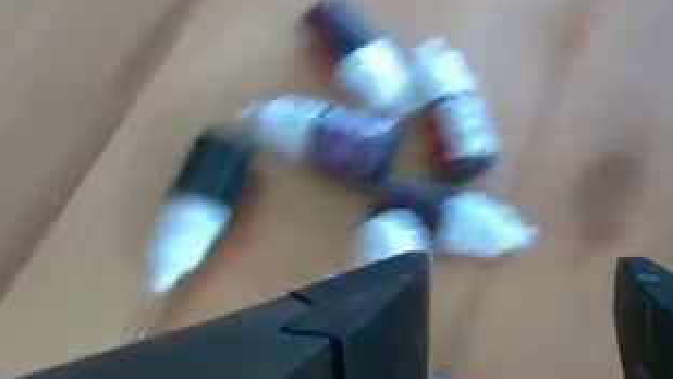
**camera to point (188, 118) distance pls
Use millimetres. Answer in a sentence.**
Along the camera's viewing axis, point (188, 118) is 246 millimetres out.

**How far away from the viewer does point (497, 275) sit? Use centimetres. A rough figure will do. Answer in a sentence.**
The z-distance from the camera to point (497, 275) is 21 centimetres.

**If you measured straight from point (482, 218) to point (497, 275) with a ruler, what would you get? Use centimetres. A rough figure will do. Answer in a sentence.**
The actual distance between point (482, 218) and point (497, 275) is close to 2 centimetres.

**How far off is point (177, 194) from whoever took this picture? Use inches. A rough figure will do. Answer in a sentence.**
Along the camera's viewing axis, point (177, 194) is 9 inches out.

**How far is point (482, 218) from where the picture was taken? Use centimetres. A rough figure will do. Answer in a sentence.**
Point (482, 218) is at a depth of 21 centimetres.

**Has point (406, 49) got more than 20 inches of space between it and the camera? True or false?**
false

